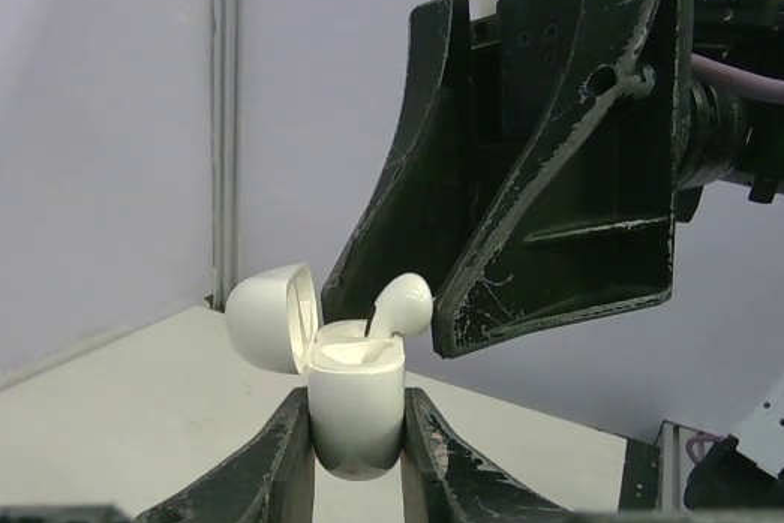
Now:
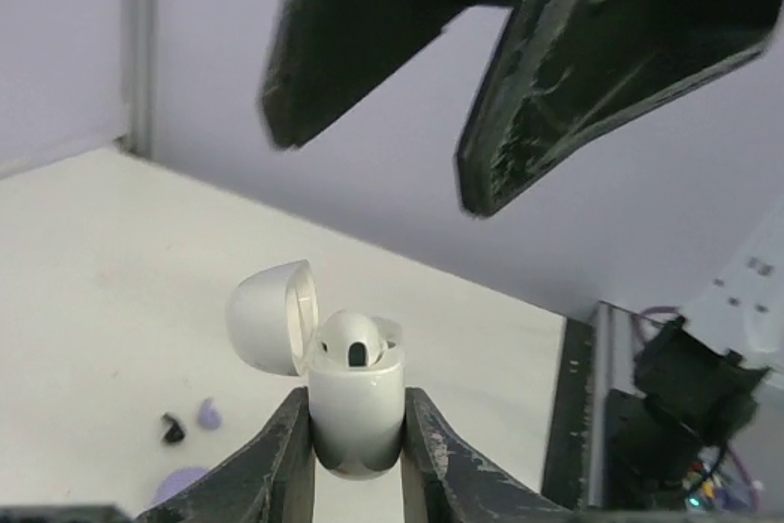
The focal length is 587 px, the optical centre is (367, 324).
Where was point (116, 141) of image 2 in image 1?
[205, 299]
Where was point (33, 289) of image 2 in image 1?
[135, 440]
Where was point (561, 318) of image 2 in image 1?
[623, 440]
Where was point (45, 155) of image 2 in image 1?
[147, 318]
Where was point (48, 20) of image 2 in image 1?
[153, 212]
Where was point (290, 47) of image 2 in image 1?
moved
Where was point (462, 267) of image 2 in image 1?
[522, 394]
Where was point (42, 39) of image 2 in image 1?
[148, 228]
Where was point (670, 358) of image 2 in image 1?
[723, 478]
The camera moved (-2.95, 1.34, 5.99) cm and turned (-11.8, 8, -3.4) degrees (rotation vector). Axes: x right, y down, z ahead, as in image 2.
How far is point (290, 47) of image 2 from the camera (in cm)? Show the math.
Match in image 1: it moved, so can't triangulate
Depth ~ 11.3 cm
